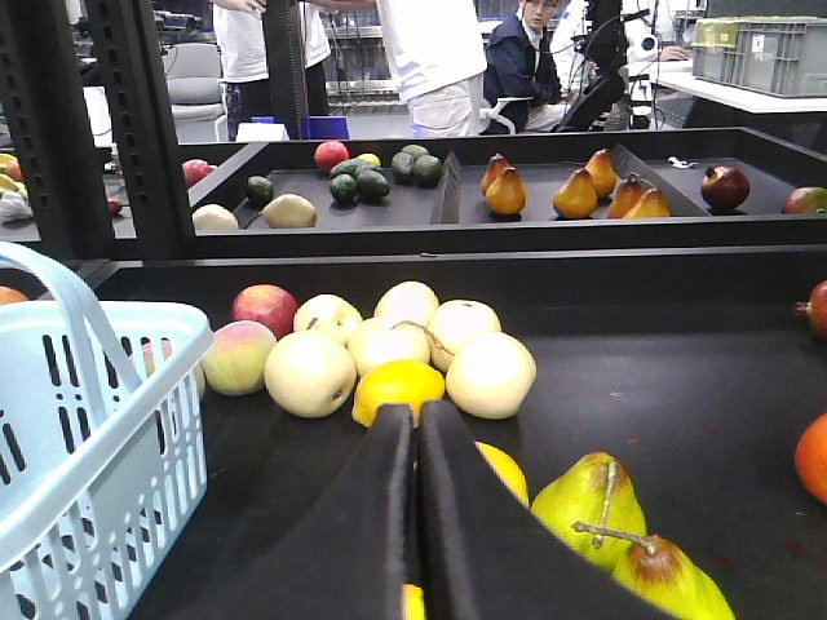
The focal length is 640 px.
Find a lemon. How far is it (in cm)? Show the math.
Position in the image: (408, 381)
Endpoints: (355, 392), (443, 392)
Span in pixels = 443 - 355 = 88 px
Real span ~ 8.1 cm
Depth = focal length * real span / span in pixels = 640 * 8.1 / 88 = 58.9 cm
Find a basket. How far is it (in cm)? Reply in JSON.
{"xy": [105, 468], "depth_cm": 36.7}
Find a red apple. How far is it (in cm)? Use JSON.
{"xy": [725, 186], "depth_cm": 113.4}
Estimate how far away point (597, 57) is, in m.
2.398
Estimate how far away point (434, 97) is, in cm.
182.2
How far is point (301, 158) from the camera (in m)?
1.587
